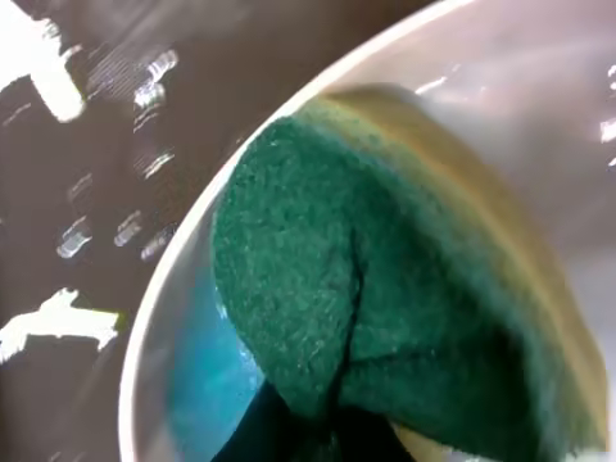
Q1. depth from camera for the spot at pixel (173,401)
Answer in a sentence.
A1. From the lens, the spot at pixel (173,401) is about 10.4 centimeters away.

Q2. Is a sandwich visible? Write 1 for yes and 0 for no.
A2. 0

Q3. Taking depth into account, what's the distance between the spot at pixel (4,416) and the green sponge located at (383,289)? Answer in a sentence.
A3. Between the spot at pixel (4,416) and the green sponge located at (383,289), the distance is 10.5 centimeters.

